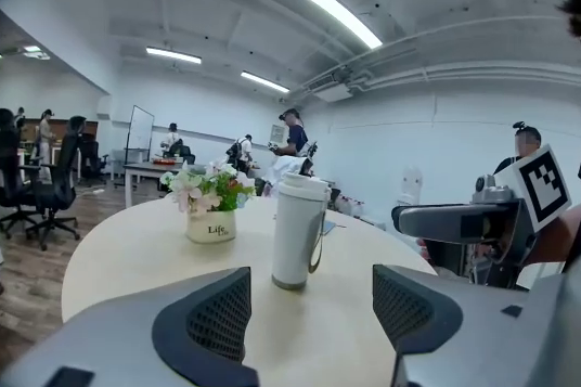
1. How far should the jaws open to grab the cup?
7.2 cm
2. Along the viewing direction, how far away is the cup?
24.6 cm
